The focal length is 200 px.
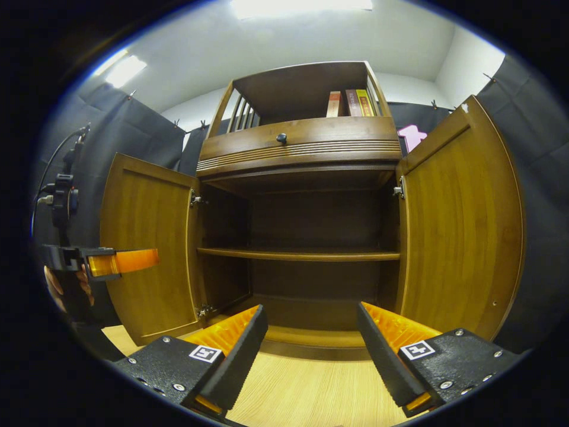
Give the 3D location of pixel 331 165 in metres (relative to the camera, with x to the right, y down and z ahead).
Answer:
(0.111, -0.131, 0.432)

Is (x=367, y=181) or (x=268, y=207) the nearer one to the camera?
(x=367, y=181)

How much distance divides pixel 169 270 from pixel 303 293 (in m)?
0.59

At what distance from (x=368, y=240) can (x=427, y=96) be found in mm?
1282

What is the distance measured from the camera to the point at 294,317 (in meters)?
0.62

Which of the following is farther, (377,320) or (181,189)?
(181,189)

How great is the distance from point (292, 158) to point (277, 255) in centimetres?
27.5

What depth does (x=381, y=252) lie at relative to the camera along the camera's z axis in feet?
1.35

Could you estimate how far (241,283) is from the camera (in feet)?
2.52

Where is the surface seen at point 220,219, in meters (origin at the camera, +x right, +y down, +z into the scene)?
(-0.234, 0.022, 0.665)

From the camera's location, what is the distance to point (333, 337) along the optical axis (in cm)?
45.8

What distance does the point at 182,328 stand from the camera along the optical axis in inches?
16.25

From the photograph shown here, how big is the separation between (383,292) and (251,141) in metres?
0.70

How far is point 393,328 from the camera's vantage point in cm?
8.4

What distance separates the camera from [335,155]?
420 mm

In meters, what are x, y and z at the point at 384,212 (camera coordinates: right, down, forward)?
(0.322, -0.007, 0.552)

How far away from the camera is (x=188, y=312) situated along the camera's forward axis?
45.9 cm

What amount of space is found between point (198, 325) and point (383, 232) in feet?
2.40

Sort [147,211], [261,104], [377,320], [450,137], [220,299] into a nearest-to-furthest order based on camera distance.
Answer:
1. [377,320]
2. [450,137]
3. [147,211]
4. [220,299]
5. [261,104]

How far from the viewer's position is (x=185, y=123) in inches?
61.45

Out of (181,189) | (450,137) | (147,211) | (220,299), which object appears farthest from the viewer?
(220,299)

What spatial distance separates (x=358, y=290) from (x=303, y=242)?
348mm
